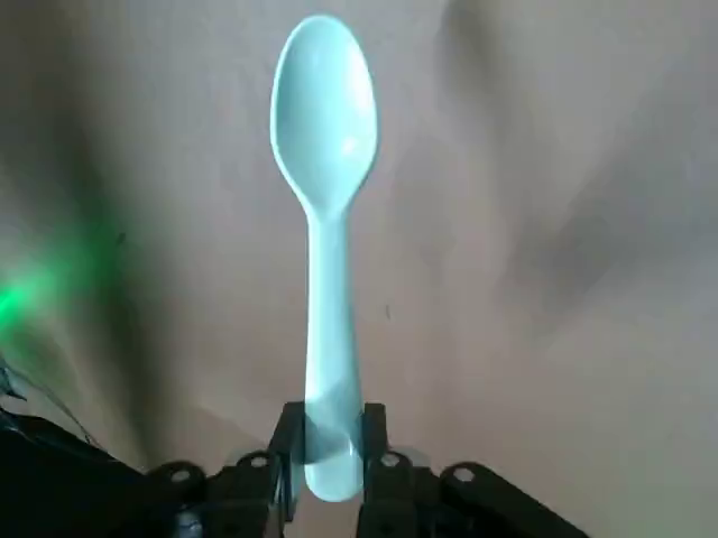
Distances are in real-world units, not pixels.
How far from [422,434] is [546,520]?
22.5 cm

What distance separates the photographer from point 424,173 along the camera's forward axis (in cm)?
19.0

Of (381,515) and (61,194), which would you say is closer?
(381,515)

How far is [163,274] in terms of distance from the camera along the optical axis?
1.038 ft

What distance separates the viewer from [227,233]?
0.866 ft

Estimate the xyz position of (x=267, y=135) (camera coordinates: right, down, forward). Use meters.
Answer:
(-0.045, -0.066, 0.211)

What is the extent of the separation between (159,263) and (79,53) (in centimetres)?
13.8

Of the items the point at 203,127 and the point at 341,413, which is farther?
the point at 203,127

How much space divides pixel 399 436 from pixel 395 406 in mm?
34

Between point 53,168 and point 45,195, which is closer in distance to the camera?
point 53,168

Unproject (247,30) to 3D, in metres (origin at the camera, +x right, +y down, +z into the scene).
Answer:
(-0.049, -0.103, 0.185)

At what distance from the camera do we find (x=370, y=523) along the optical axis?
7.8 cm

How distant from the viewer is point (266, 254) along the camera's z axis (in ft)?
0.856

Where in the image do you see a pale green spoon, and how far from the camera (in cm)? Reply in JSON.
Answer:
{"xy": [324, 168], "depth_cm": 13.0}

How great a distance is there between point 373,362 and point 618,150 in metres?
0.181

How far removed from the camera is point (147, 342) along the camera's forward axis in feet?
1.276

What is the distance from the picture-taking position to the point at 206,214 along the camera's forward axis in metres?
0.261

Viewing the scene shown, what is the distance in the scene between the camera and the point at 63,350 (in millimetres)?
482
